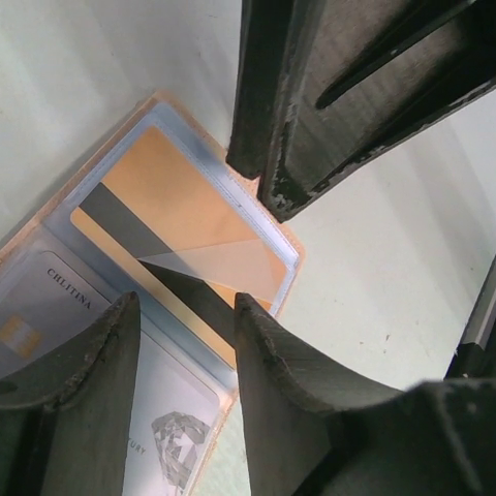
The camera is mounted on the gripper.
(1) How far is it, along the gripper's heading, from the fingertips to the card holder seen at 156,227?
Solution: 3.0 centimetres from the fingertips.
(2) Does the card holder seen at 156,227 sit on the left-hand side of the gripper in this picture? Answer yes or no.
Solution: yes
